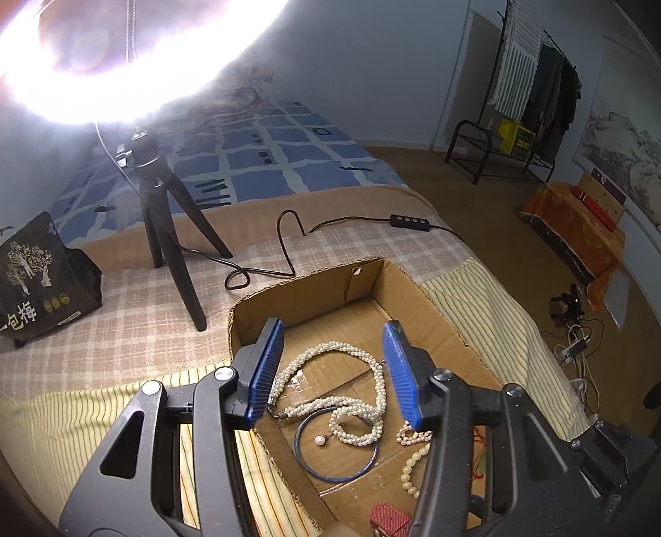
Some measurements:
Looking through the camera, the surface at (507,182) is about 167.0 centimeters away.
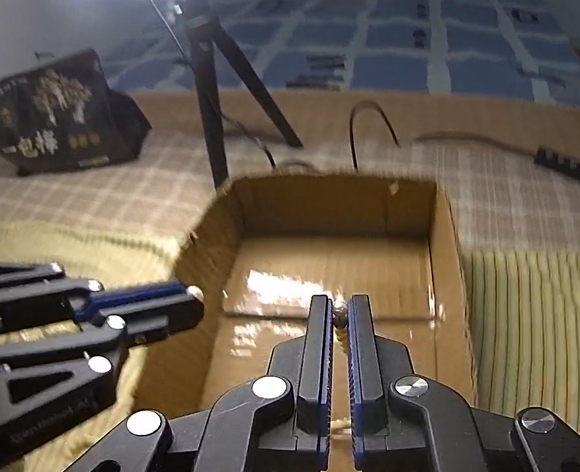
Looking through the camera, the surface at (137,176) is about 44.7 centimeters away.
